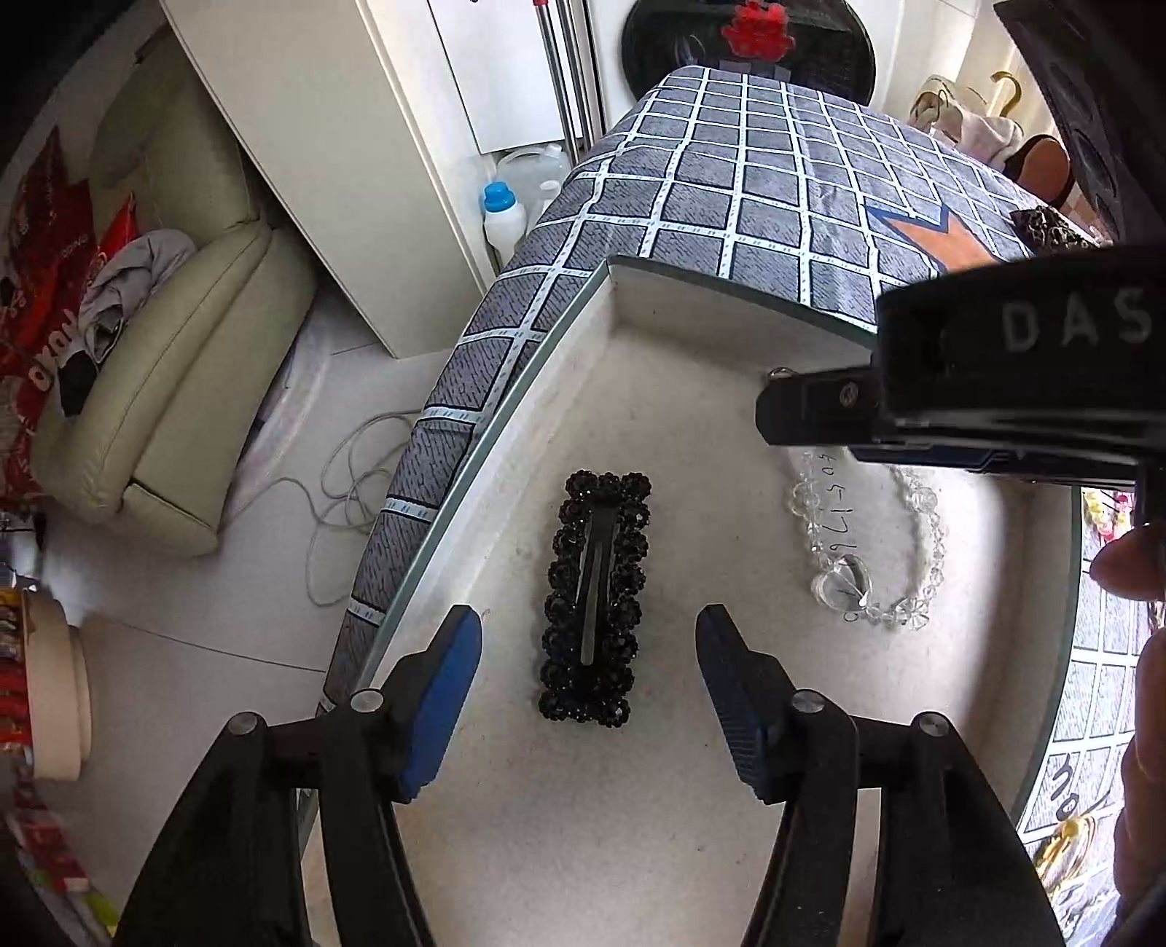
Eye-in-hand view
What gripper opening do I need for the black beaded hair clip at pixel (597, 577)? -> Approximately 2.6 centimeters.
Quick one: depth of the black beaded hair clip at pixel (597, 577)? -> Approximately 13.4 centimeters.
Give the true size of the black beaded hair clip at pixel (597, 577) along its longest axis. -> Approximately 7.9 centimeters.
